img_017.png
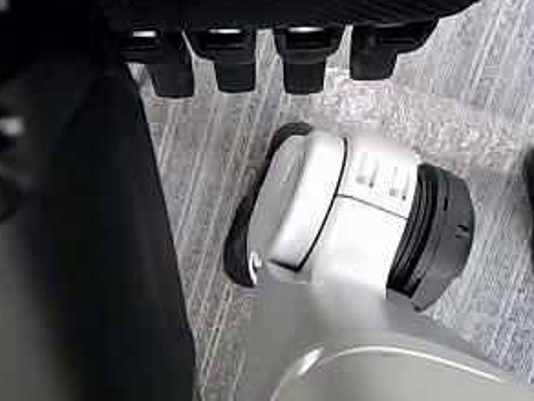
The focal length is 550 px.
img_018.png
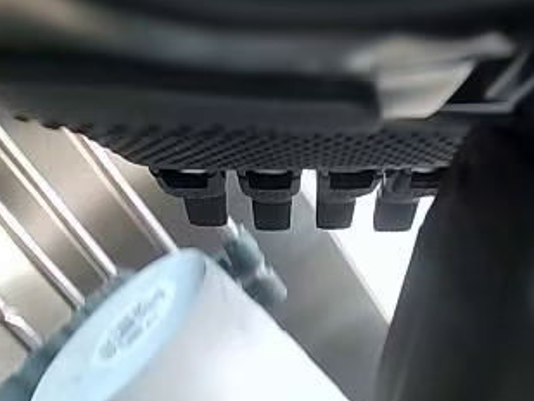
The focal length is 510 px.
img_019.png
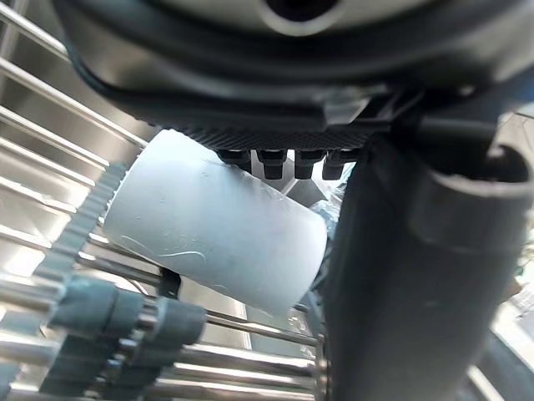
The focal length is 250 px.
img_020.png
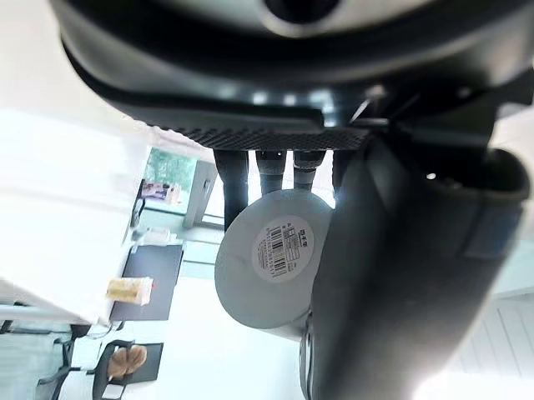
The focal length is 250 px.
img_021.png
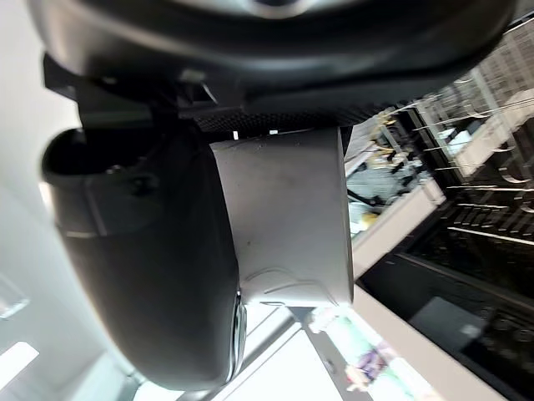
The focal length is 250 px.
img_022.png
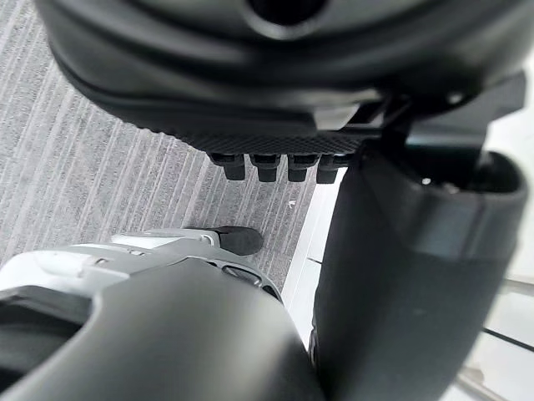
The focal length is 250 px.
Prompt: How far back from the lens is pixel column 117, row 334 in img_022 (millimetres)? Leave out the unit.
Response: 60

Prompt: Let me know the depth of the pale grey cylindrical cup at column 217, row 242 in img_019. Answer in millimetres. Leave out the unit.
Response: 113

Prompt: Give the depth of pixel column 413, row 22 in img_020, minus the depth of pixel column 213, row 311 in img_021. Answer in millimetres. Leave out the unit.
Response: -29

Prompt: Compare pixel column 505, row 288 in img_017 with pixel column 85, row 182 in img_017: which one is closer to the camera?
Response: pixel column 85, row 182 in img_017

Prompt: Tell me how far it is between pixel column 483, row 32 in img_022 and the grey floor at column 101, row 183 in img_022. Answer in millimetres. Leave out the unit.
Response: 645

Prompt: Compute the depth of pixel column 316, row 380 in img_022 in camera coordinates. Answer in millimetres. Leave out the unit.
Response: 74

